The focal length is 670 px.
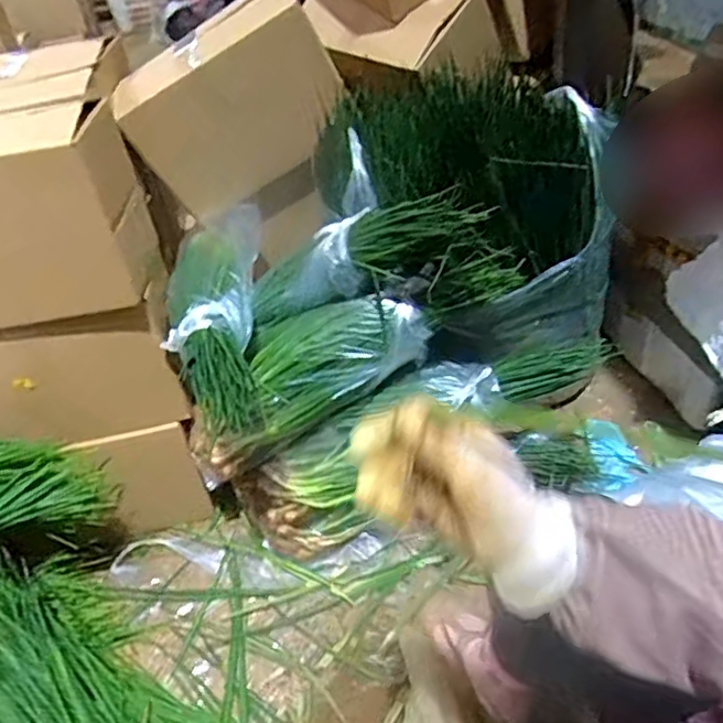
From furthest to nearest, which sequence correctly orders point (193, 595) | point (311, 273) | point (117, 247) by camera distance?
point (193, 595), point (311, 273), point (117, 247)

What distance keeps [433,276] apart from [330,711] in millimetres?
601

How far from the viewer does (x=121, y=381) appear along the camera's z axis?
100.6 centimetres

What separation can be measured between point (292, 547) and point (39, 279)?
1.737ft

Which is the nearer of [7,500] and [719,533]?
[719,533]

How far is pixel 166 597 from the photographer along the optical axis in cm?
106.4

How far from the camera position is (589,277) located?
100.3 centimetres

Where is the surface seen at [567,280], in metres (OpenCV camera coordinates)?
(0.305, -0.120, 0.996)

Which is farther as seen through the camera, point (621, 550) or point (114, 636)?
point (114, 636)

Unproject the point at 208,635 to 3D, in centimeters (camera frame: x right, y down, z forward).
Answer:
(-22.9, 41.1, 101.0)

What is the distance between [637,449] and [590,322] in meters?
0.26

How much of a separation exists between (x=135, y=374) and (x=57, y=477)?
179 millimetres

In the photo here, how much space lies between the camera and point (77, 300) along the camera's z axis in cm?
91.3

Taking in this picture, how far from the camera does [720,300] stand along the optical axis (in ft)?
3.21

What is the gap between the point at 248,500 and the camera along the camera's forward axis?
1055 mm

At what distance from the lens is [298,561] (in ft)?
3.44

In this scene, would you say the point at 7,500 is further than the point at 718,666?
Yes

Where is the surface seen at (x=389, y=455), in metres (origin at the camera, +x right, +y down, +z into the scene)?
(0.016, 0.054, 0.383)

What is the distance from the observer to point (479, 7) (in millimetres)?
1149

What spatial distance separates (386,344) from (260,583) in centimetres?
43.0

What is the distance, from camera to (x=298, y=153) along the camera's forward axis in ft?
3.72

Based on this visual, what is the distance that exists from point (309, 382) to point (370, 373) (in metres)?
0.09

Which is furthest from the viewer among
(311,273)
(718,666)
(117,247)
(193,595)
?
(193,595)
